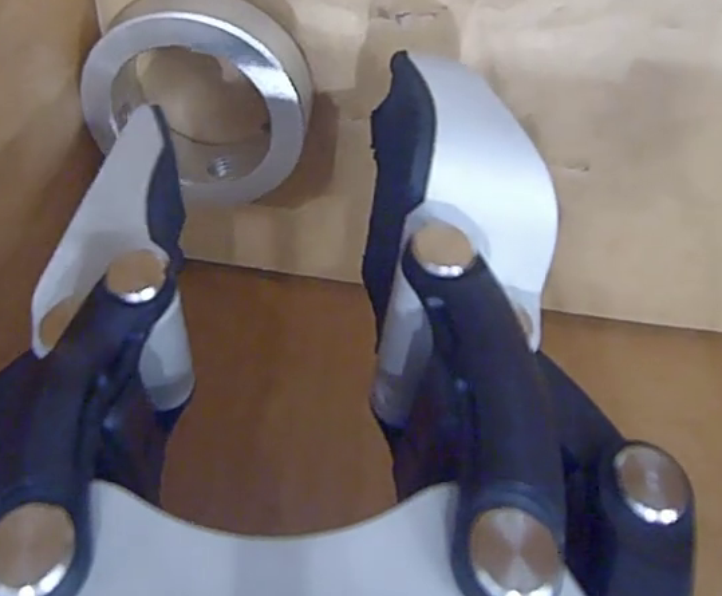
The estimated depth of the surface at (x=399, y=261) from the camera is 0.092m.
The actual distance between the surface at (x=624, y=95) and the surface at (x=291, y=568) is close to 0.112m.
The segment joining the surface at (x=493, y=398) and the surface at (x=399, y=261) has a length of 0.024m.
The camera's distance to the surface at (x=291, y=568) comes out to 0.066m.
